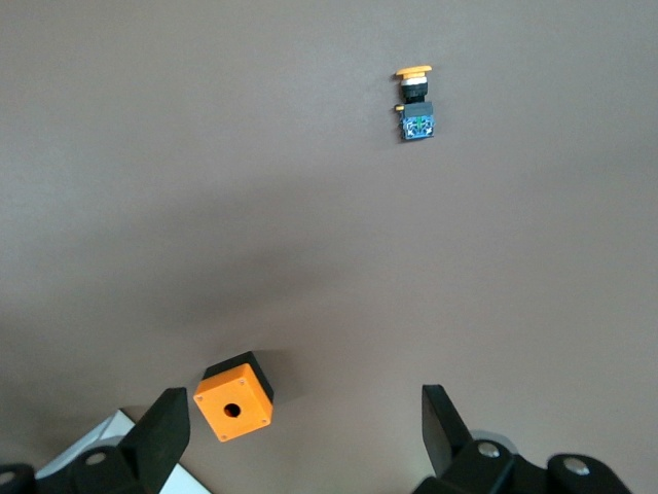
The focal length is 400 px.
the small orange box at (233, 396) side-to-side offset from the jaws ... 10.7 cm left
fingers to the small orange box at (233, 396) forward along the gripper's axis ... 31.4 cm
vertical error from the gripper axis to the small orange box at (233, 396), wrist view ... 16.2 cm down
